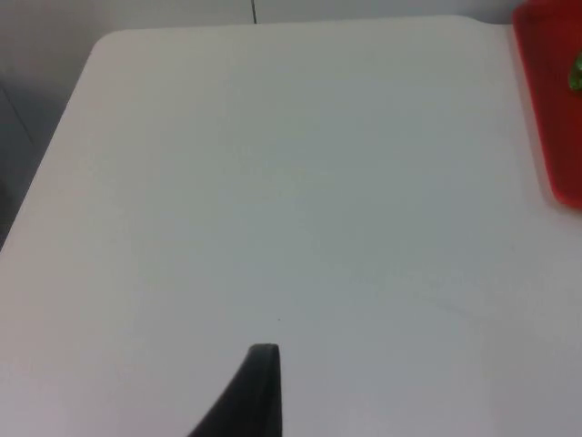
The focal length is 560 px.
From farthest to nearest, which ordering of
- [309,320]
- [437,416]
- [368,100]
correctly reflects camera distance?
1. [368,100]
2. [309,320]
3. [437,416]

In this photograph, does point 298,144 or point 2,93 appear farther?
point 2,93

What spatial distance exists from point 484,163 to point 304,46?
28.3 cm

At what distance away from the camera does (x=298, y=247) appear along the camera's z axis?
1.636 ft

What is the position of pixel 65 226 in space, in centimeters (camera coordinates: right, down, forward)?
(-21.7, -0.2, 53.2)

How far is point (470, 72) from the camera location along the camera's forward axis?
0.647 m

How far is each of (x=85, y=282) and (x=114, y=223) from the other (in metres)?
0.068

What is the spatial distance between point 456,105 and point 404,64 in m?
0.095

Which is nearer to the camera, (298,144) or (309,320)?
(309,320)

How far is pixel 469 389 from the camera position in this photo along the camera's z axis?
1.329ft

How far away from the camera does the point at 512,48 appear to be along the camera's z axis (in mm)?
672

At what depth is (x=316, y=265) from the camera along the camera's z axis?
484 millimetres

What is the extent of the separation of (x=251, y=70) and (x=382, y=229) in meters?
0.291

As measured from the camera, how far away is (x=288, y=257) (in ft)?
1.614

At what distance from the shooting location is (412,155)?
56.5 cm

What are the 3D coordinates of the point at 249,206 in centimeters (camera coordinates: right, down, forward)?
(-4.3, -2.2, 53.4)

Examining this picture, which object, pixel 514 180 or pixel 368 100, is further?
pixel 368 100

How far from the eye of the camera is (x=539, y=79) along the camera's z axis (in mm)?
622

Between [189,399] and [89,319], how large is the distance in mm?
116

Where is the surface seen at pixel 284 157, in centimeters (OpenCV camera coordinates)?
(-1.1, -7.3, 57.5)

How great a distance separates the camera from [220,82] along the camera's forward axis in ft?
2.187

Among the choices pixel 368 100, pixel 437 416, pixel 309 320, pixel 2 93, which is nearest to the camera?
pixel 437 416

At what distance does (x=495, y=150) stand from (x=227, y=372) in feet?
1.122
